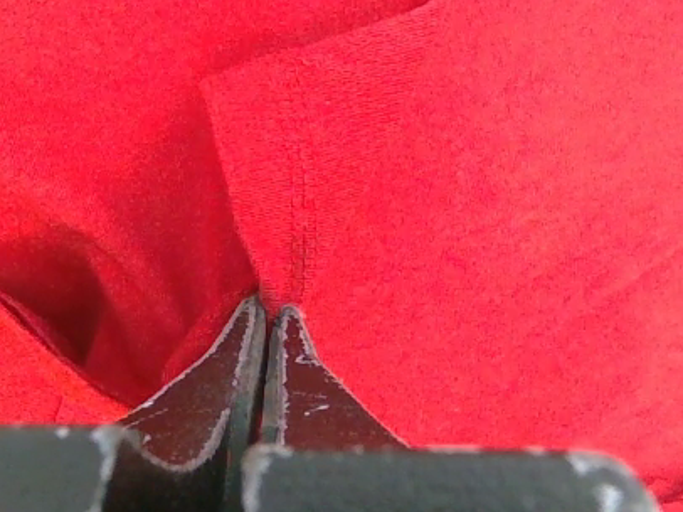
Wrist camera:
1. Of the surface at (379,106) and the surface at (672,93), which lies nearer to the camera?
surface at (379,106)
2. distance camera the surface at (530,73)
Use meters. Number only.
0.236
3. How distant is the surface at (663,187) from the surface at (530,73)? Use meters. Number only.
0.076
4. I need to know: is the surface at (682,319) nearer the camera than the surface at (63,337) is?
No
5. Looking at this photo, what's the depth of the surface at (663,187)? Use meters. Number only.
0.265
6. In this picture, how far from the camera is the surface at (68,241)? Use meters. Number only.
0.183
